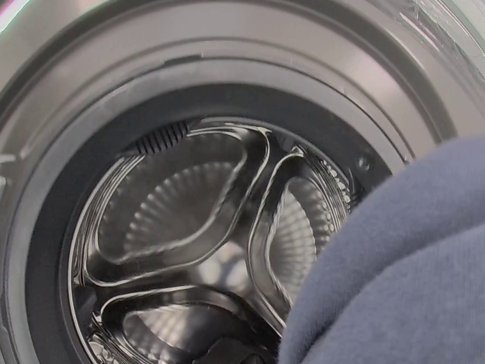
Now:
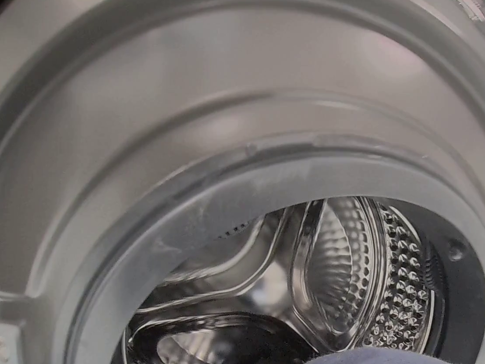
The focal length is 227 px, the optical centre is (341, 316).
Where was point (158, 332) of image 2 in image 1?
[125, 307]
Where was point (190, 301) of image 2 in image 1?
[157, 274]
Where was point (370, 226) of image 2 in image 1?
[335, 213]
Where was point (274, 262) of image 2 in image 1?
[237, 236]
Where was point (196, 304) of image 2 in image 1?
[163, 280]
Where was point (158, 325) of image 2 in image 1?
[125, 299]
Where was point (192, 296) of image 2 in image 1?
[159, 269]
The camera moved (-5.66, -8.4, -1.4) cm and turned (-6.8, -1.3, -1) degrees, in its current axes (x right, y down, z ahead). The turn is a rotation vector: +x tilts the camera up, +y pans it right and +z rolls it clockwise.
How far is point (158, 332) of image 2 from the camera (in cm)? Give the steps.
Same point in image 1: (125, 307)
Lens distortion: too large to triangulate
Depth by eye: about 31.3 cm
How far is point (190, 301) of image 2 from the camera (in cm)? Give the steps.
Same point in image 1: (157, 274)
Lens distortion: too large to triangulate
Depth by eye: about 31.1 cm
